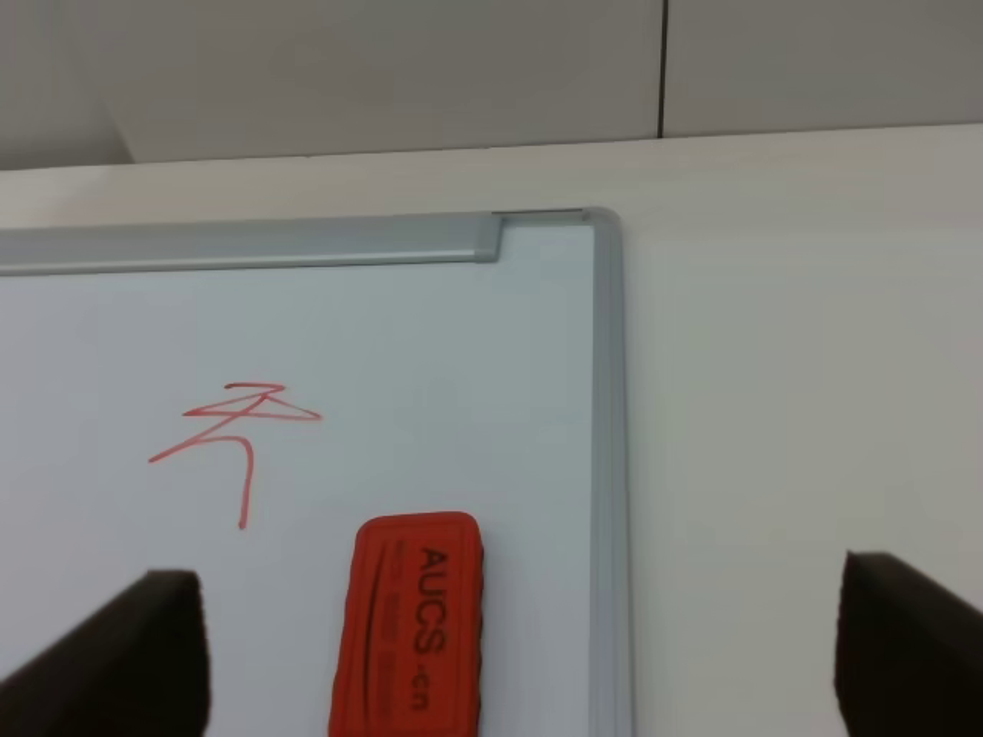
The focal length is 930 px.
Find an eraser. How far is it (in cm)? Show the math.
Location: (407, 630)
Edges: (345, 623), (482, 626)
Apparent span = sqrt((482 - 345)^2 + (626 - 623)^2) = 137 px
True span ≈ 5.8 cm
Distance from the camera = focal length * true span / apparent span = 930 * 5.8 / 137 = 39.4 cm
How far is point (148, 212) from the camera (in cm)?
66.0
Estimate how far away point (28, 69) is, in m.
0.662
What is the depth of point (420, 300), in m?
0.557
